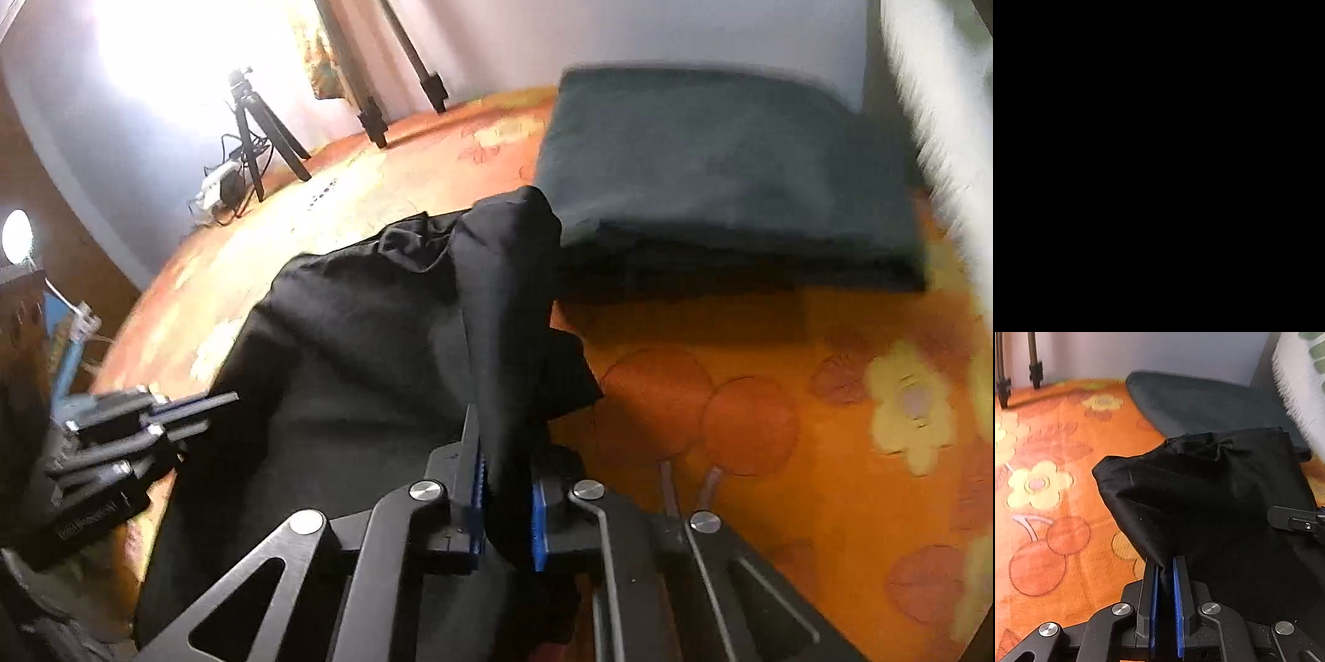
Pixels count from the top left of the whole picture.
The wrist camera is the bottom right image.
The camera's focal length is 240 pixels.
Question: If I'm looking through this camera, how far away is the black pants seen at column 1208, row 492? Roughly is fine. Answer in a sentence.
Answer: The distance from the camera to the black pants seen at column 1208, row 492 is 17 centimeters.

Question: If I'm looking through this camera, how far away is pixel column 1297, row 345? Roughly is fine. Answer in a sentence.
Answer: The distance from the camera to pixel column 1297, row 345 is 39 centimeters.

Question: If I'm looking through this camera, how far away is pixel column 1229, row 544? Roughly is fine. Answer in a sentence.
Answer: The distance from the camera to pixel column 1229, row 544 is 17 centimeters.

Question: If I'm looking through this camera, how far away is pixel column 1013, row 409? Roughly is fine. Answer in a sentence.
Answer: The distance from the camera to pixel column 1013, row 409 is 31 centimeters.

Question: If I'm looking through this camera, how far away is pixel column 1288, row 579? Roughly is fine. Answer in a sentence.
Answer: The distance from the camera to pixel column 1288, row 579 is 16 centimeters.

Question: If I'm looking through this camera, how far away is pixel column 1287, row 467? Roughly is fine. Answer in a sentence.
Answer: The distance from the camera to pixel column 1287, row 467 is 18 centimeters.

